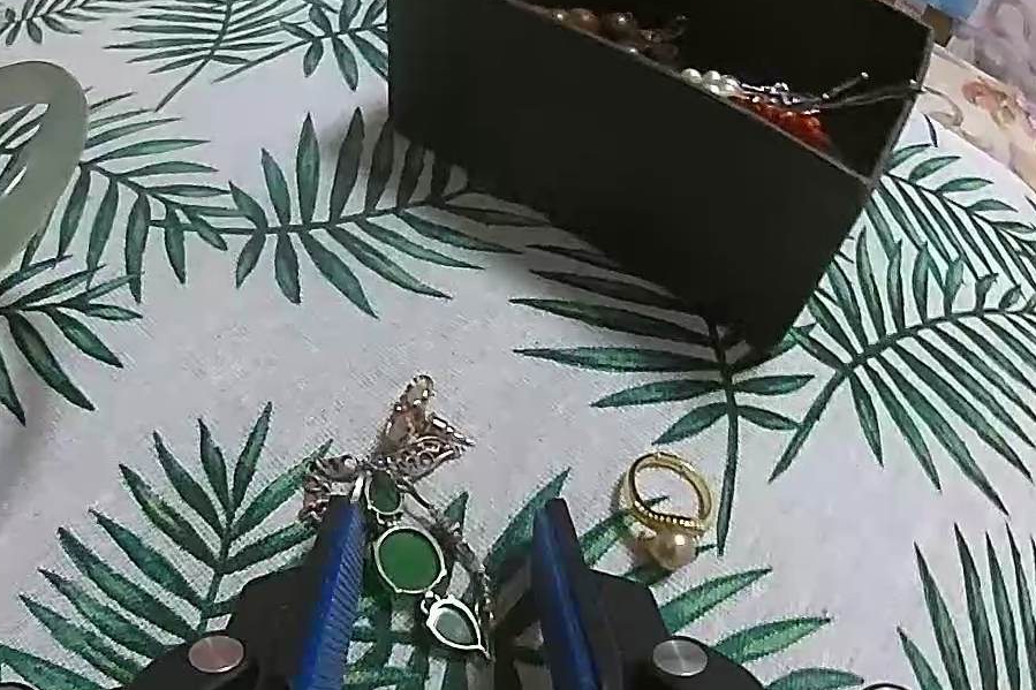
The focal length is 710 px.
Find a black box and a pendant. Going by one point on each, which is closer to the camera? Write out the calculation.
Black box: at (613, 169), depth ~ 15.8 cm
Pendant: at (411, 532), depth ~ 12.8 cm
Comparison: 12.8 < 15.8
Closer to the camera: pendant
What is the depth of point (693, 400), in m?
0.153
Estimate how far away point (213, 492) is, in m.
0.133
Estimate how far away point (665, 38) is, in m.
0.238
